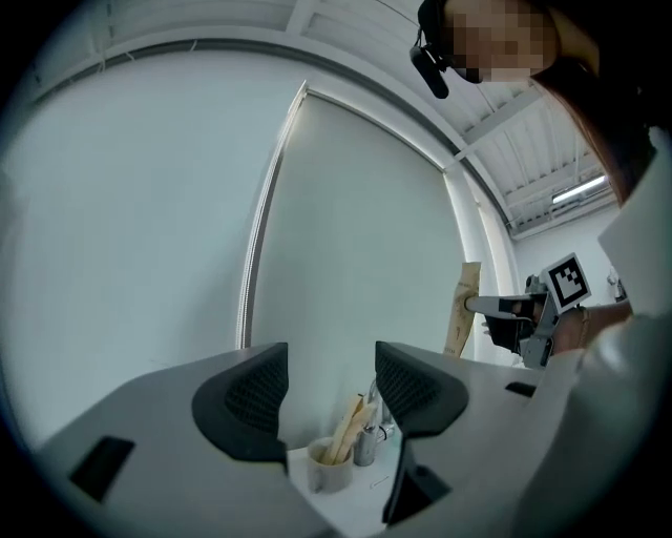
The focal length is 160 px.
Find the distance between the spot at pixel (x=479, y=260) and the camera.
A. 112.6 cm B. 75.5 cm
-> A
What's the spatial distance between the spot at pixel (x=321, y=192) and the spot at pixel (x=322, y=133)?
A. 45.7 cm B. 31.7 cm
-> A
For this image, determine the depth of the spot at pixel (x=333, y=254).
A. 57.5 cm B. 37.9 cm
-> A
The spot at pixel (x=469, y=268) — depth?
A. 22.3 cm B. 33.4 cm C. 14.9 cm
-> A
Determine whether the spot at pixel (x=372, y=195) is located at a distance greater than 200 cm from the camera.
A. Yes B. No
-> B
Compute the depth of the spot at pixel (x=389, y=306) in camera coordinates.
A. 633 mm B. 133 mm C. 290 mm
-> A
